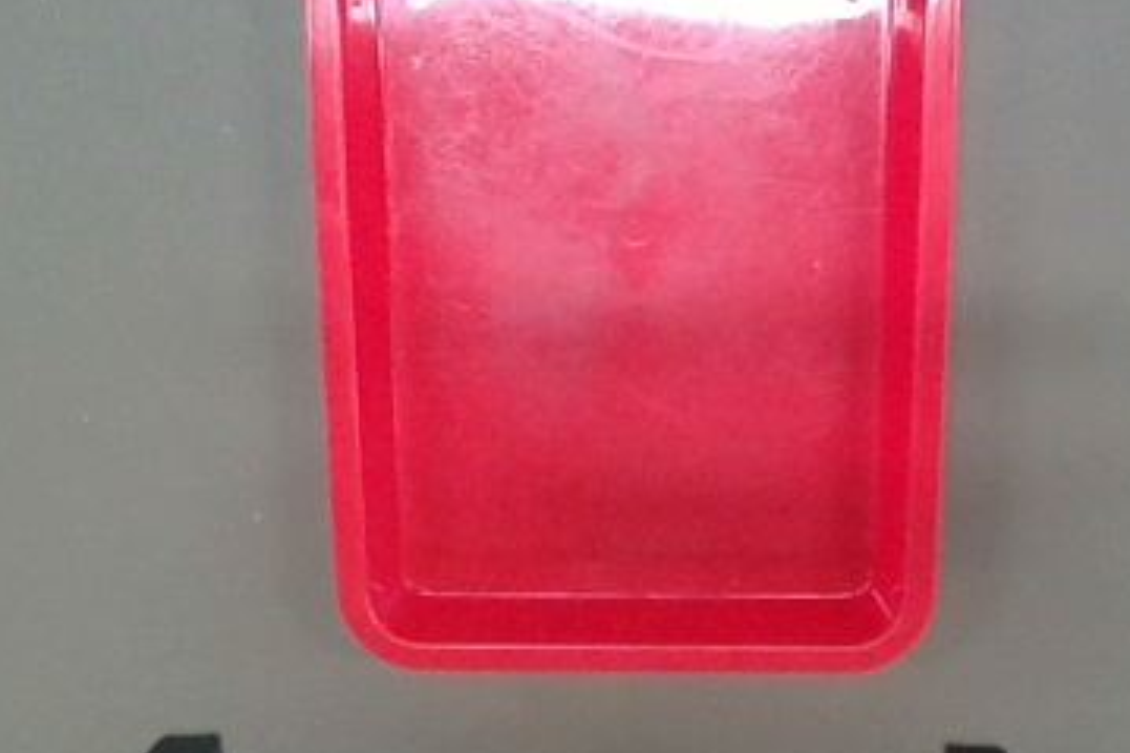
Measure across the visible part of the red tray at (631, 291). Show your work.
True size: about 26.5 cm
Opposite edges: (319, 281), (949, 281)
Size in the image = 949 - 319 = 630 px
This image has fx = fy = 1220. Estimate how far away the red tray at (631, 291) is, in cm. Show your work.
Distance from the camera = focal length * true size / size in the image = 1220 * 26.5 / 630 = 51.3 cm
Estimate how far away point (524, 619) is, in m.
0.557
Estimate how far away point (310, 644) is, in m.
0.575
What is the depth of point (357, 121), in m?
0.510
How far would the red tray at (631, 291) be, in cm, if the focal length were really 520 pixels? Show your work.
Distance from the camera = focal length * true size / size in the image = 520 * 26.5 / 630 = 21.9 cm
